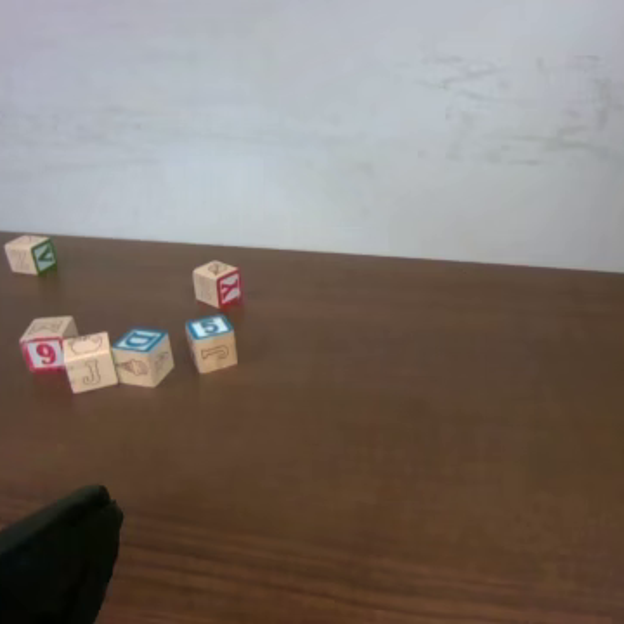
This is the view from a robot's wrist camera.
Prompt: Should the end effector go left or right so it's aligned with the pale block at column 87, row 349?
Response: left

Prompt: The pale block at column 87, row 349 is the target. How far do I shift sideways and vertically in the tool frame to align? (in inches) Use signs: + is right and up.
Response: (-8.5, -4.7)

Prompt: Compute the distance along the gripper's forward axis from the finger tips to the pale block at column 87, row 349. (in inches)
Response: 11.0

